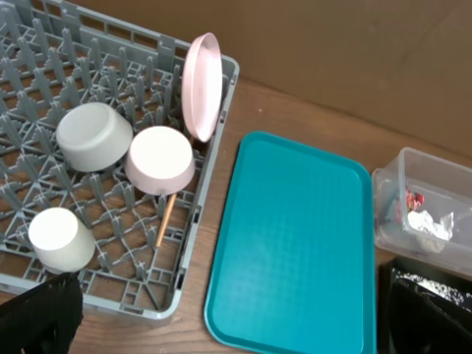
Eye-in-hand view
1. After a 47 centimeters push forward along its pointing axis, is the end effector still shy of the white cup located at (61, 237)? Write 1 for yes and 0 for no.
0
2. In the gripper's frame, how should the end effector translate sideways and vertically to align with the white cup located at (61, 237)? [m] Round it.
left: 0.22 meters, down: 0.17 meters
